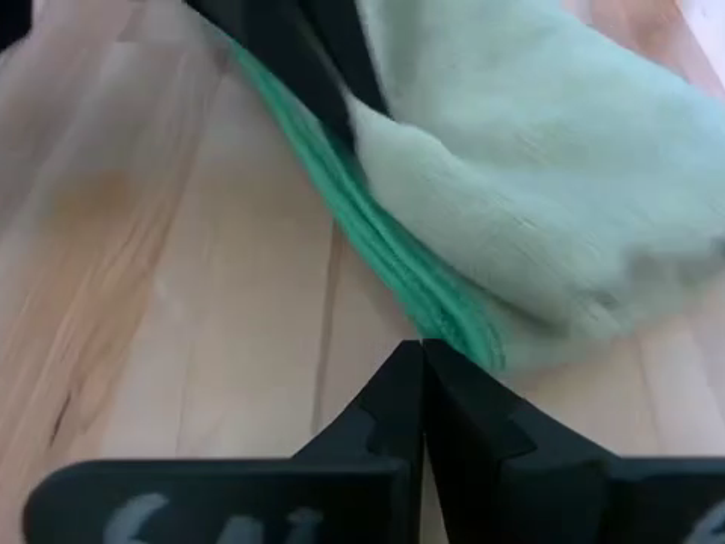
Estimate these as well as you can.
**Which has the larger depth value, the point at (x=462, y=102) or the point at (x=669, y=422)?**
the point at (x=462, y=102)

**In this picture, how far from the camera is the point at (x=64, y=144)? (in centimetres) A rough figure will do.**
about 15 cm

**If I'm looking through this camera, how far away is the point at (x=393, y=321)? (in centimetres) A rough figure will do.**
about 11 cm

**What is the depth value of the point at (x=443, y=206)? (in centimetres) A rough figure will do.**
about 11 cm

**Let me know the depth of the point at (x=393, y=77). (in centimetres) A rough figure will do.**
about 14 cm

**If I'm looking through this camera, how far away is the point at (x=307, y=343)? (in centimetres) A rough figure will do.**
about 11 cm

